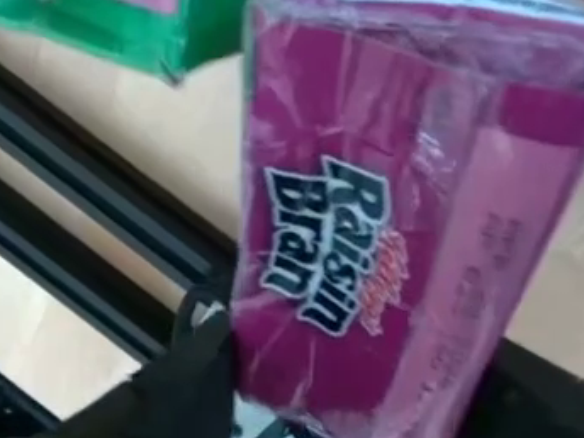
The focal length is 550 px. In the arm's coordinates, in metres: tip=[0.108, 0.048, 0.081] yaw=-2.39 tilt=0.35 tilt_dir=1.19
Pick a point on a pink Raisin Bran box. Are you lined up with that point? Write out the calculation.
Pink Raisin Bran box: at (437, 60)
Spot straight below the gripper: (398, 162)
Offset right in the image: about 0.015 m
Offset up in the image: about 0.059 m
Image right, in the arm's axes = (cos(yaw), sin(yaw)) = (cos(-2.39), sin(-2.39)) = (-0.731, -0.683)
Image up, in the arm's axes = (-sin(yaw), cos(yaw)) = (0.683, -0.731)
Move = offset right * image right + offset up * image up = 0.015 * (-0.731, -0.683) + 0.059 * (0.683, -0.731) = (0.029, -0.053) m
Goal = tip + move = (0.108, 0.048) + (0.029, -0.053) = (0.137, -0.005) m
Length of the move = sqrt(0.029^2 + (-0.053)^2) = 0.060 m
Lined up (within 0.02 m)? 0.060 >= 0.02, so no
